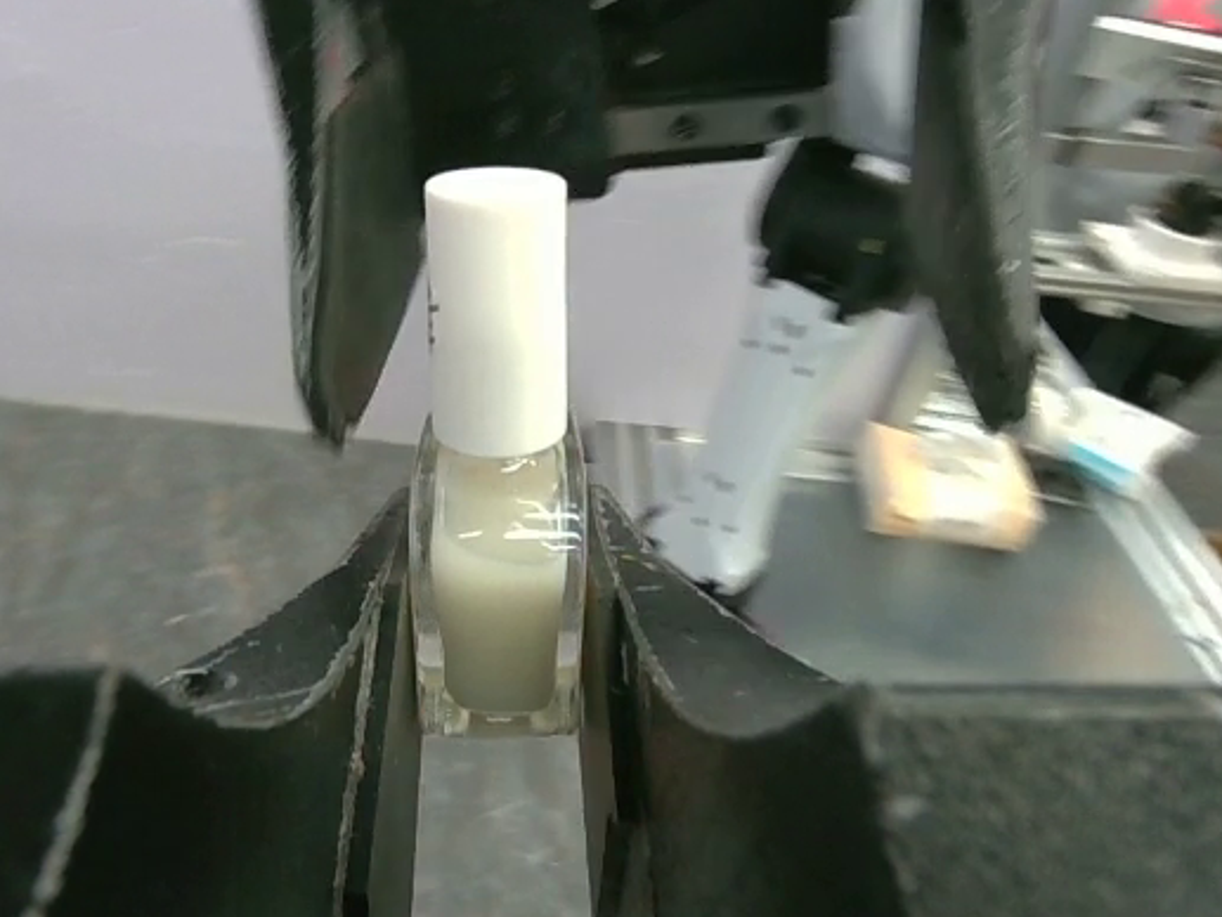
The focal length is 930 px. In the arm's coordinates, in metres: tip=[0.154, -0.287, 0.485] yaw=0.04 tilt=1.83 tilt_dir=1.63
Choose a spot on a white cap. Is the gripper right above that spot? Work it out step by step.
White cap: pixel (497, 329)
Spot straight below the gripper: below the picture
Gap right in the picture ~ -0.003 m
Gap up in the picture ~ -0.025 m (measured in the arm's xy plane; from this camera angle, the point appears above the landing spot)
Picture right, in the arm's axes = (cos(yaw), sin(yaw)) = (cos(0.04), sin(0.04)) = (0.999, 0.040)
Picture up, in the arm's axes = (-sin(yaw), cos(yaw)) = (-0.040, 0.999)
Move = gap right * picture right + gap up * picture up = -0.003 * (0.999, 0.040) + (-0.025) * (-0.040, 0.999) = (-0.002, -0.025) m
Goal = tip + move = (0.154, -0.287) + (-0.002, -0.025) = (0.152, -0.312) m
Length of the move = sqrt((-0.002)**2 + (-0.025)**2) = 0.025 m
Lined up (within 0.02 m)? 0.025 >= 0.02, so no
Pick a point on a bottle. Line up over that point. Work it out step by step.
Bottle: pixel (497, 488)
Spot straight below the gripper: below the picture
Gap right in the picture ~ -0.002 m
Gap up in the picture ~ -0.030 m (measured in the arm's xy plane; from this camera angle, the point appears above the landing spot)
Picture right, in the arm's axes = (cos(yaw), sin(yaw)) = (cos(0.04), sin(0.04)) = (0.999, 0.040)
Picture up, in the arm's axes = (-sin(yaw), cos(yaw)) = (-0.040, 0.999)
Move = gap right * picture right + gap up * picture up = -0.002 * (0.999, 0.040) + (-0.030) * (-0.040, 0.999) = (-0.001, -0.030) m
Goal = tip + move = (0.154, -0.287) + (-0.001, -0.030) = (0.153, -0.317) m
Length of the move = sqrt((-0.001)**2 + (-0.030)**2) = 0.030 m
Lined up to begin with (within 0.02 m)? 0.030 >= 0.02, so no
